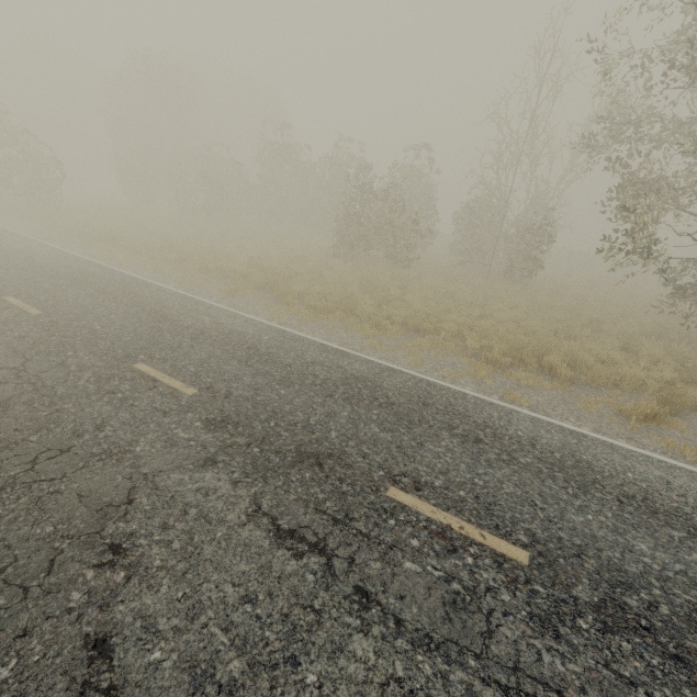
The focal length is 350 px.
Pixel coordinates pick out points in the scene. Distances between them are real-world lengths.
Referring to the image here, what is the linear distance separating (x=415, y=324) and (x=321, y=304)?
3046mm

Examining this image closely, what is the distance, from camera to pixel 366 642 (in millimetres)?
2897

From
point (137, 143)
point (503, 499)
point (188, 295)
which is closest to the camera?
point (503, 499)

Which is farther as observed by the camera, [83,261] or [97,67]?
[97,67]

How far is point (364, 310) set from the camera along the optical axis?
1198 cm

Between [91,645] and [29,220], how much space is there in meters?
24.1

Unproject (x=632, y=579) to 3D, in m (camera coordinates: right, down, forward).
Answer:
(3.01, 2.44, 3.72)

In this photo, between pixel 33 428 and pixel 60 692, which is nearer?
pixel 60 692

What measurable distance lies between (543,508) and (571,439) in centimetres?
222

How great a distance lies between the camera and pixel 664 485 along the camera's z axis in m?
5.29

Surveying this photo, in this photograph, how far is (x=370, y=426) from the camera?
558 centimetres

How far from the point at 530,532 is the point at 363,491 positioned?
1.98 meters

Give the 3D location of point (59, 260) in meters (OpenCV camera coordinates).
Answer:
(-9.84, -2.99, 11.95)

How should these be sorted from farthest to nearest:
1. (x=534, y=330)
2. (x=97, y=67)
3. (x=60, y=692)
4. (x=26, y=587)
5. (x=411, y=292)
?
(x=97, y=67), (x=411, y=292), (x=534, y=330), (x=26, y=587), (x=60, y=692)

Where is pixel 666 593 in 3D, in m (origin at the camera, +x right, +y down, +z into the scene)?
(3.28, 2.52, 3.63)

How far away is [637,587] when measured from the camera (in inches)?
143

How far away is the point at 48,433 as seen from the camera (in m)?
4.57

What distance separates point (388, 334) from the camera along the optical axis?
33.0ft

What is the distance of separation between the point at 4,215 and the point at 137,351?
20694 mm

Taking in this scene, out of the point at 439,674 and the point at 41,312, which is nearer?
the point at 439,674

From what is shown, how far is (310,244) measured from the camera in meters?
21.8
